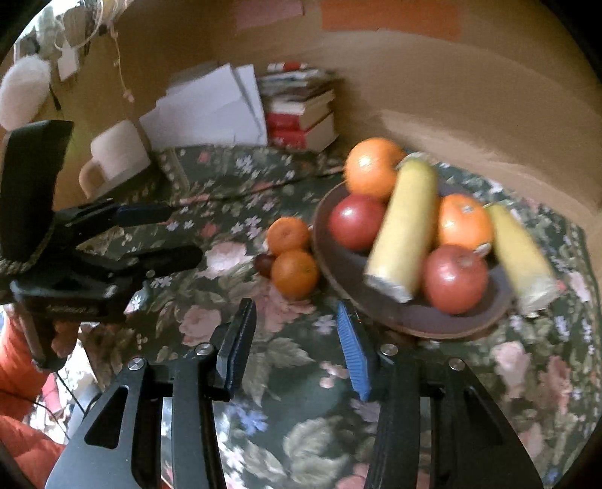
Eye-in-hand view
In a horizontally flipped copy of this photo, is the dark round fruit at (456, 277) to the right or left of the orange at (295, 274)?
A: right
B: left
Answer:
B
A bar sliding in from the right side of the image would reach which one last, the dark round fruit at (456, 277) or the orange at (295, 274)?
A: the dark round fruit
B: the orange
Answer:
B
